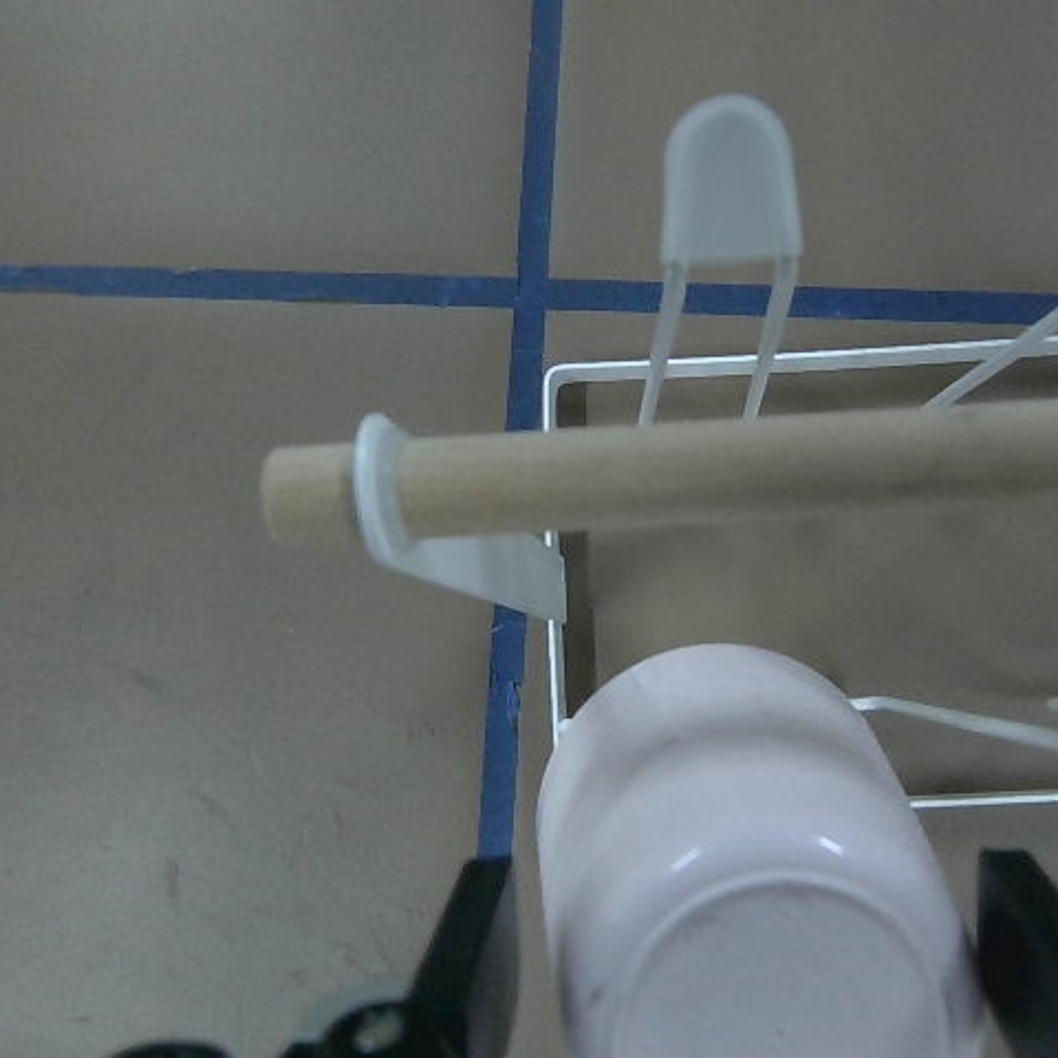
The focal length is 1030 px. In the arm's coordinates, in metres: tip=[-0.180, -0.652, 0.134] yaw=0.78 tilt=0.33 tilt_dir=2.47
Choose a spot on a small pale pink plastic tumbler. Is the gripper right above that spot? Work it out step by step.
Small pale pink plastic tumbler: at (743, 904)
Spot straight below the gripper: (743, 898)
Offset right in the picture ~ -0.001 m
Offset up in the picture ~ 0.004 m
Picture right, in the arm's axes = (cos(yaw), sin(yaw)) = (cos(0.78), sin(0.78)) = (0.711, 0.703)
Picture up, in the arm's axes = (-sin(yaw), cos(yaw)) = (-0.703, 0.711)
Move = offset right * picture right + offset up * picture up = -0.001 * (0.711, 0.703) + 0.004 * (-0.703, 0.711) = (-0.004, 0.002) m
New position = tip + move = (-0.180, -0.652) + (-0.004, 0.002) = (-0.184, -0.650) m
Distance to move = sqrt((-0.004)**2 + 0.002**2) = 0.004 m
Lined up (within 0.02 m)? 0.004 < 0.02, so yes
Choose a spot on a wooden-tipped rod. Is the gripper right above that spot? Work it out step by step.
Wooden-tipped rod: at (840, 459)
Spot straight below the gripper: (743, 898)
Offset right in the picture ~ 0.013 m
Offset up in the picture ~ 0.057 m
Picture right, in the arm's axes = (cos(yaw), sin(yaw)) = (cos(0.78), sin(0.78)) = (0.711, 0.703)
Picture up, in the arm's axes = (-sin(yaw), cos(yaw)) = (-0.703, 0.711)
Move = offset right * picture right + offset up * picture up = 0.013 * (0.711, 0.703) + 0.057 * (-0.703, 0.711) = (-0.031, 0.050) m
New position = tip + move = (-0.180, -0.652) + (-0.031, 0.050) = (-0.211, -0.602) m
Distance to move = sqrt((-0.031)**2 + 0.050**2) = 0.059 m
Lined up (within 0.02 m)? 0.059 >= 0.02, so no
